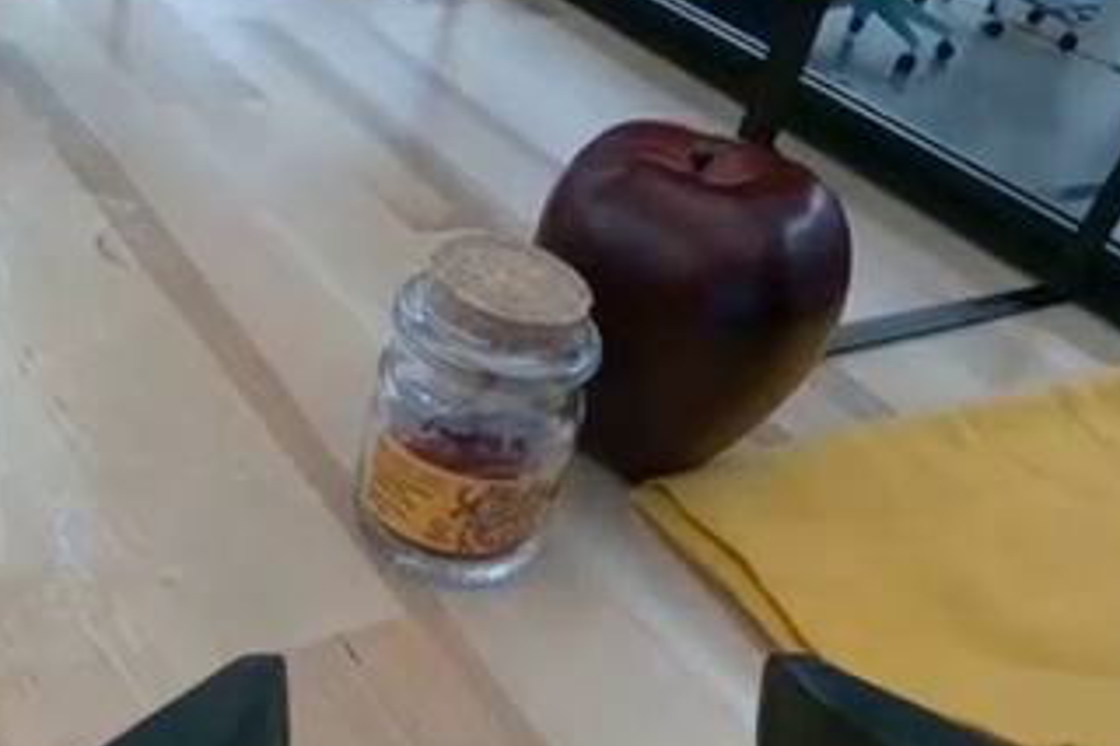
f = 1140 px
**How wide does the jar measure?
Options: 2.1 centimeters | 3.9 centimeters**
3.9 centimeters

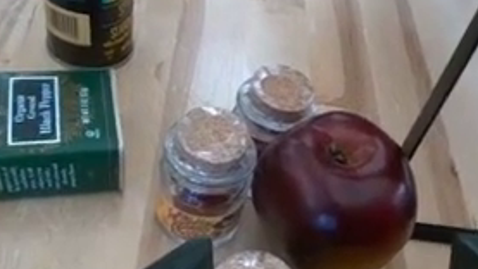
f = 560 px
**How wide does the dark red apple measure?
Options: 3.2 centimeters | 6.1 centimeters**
6.1 centimeters

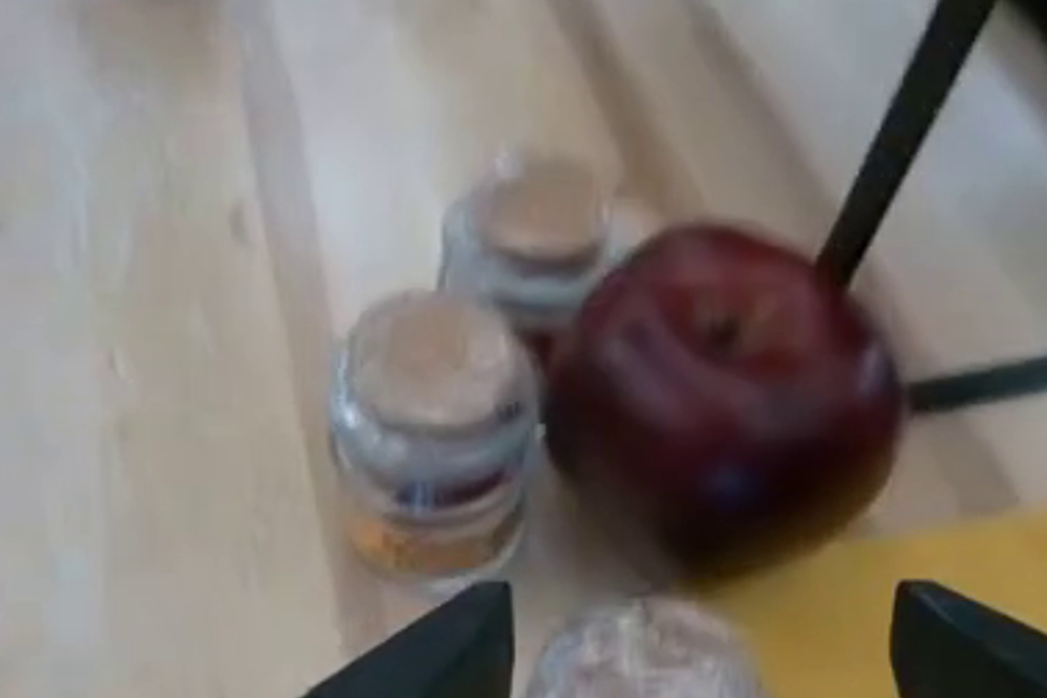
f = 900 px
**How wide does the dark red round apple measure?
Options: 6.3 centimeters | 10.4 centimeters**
6.3 centimeters

